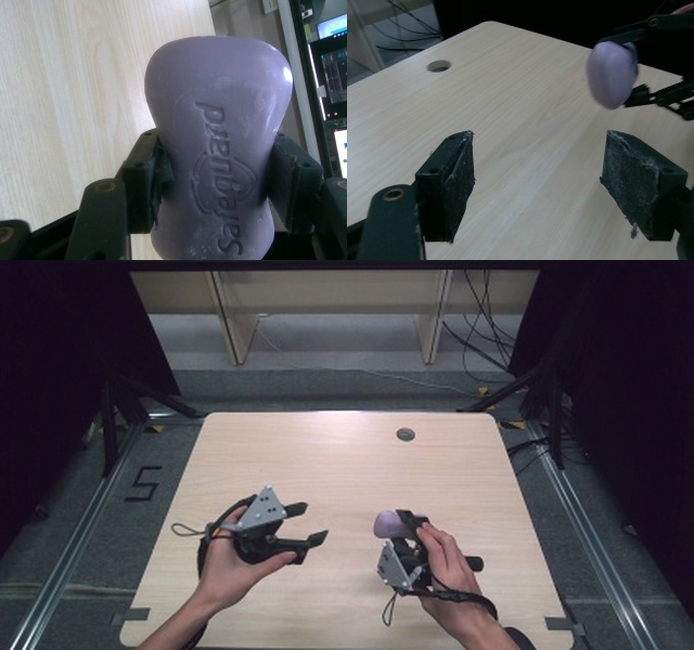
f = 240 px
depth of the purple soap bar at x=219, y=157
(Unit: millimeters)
72 mm
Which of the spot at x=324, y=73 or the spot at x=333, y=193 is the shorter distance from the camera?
The spot at x=333, y=193
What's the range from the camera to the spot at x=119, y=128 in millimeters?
245 mm
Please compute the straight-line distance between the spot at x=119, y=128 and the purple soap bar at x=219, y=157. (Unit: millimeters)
186 mm
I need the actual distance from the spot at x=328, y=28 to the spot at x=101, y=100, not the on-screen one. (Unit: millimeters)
3776 mm
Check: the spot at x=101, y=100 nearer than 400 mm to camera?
Yes
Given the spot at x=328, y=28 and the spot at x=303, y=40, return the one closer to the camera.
The spot at x=303, y=40
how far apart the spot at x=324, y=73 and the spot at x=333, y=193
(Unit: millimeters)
1731 mm
